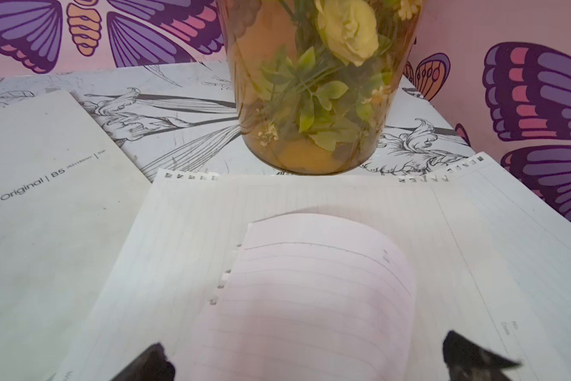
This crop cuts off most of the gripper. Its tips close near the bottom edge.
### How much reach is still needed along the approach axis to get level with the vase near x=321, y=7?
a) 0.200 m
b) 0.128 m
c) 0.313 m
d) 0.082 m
b) 0.128 m

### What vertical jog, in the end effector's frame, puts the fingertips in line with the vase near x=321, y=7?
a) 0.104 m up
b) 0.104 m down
a) 0.104 m up

